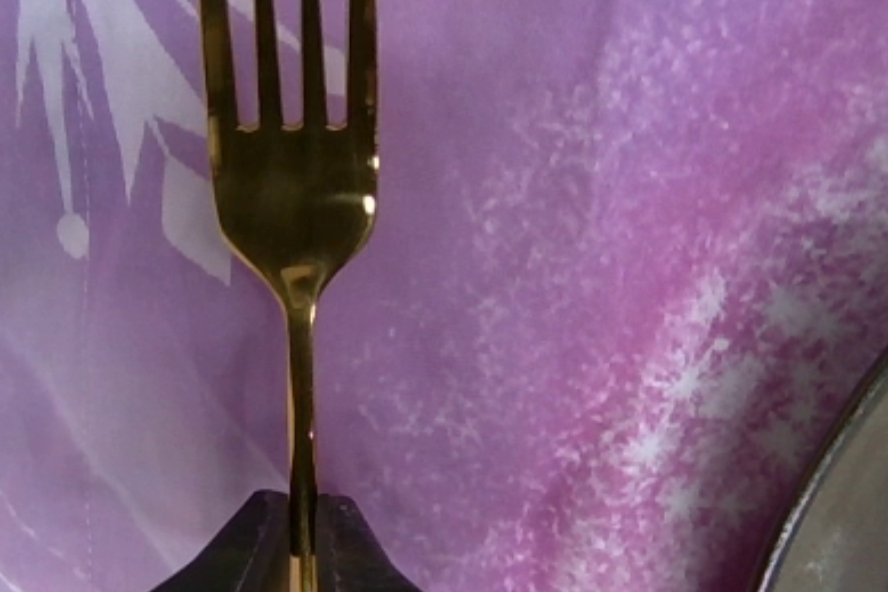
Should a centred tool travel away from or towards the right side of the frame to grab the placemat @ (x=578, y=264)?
Towards.

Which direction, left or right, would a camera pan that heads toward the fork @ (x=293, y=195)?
Left.

